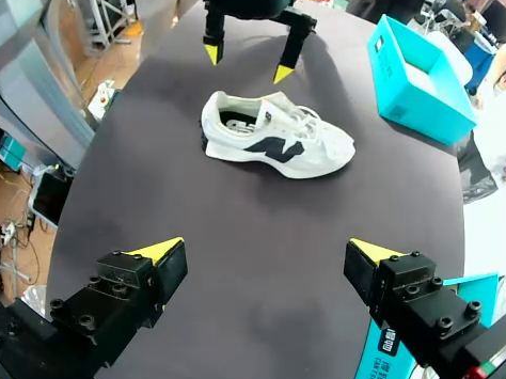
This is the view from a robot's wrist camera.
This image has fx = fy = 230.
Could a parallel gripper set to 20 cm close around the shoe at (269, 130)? yes
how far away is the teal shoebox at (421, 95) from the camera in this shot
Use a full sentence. The teal shoebox at (421, 95) lies at roughly 42.7 cm from the camera.
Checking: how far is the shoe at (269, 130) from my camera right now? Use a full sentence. Seen from the camera, the shoe at (269, 130) lies at a depth of 34.2 cm.
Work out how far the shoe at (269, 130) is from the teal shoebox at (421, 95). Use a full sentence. In the real scene, the shoe at (269, 130) and the teal shoebox at (421, 95) are separated by 38.8 cm, point to point.
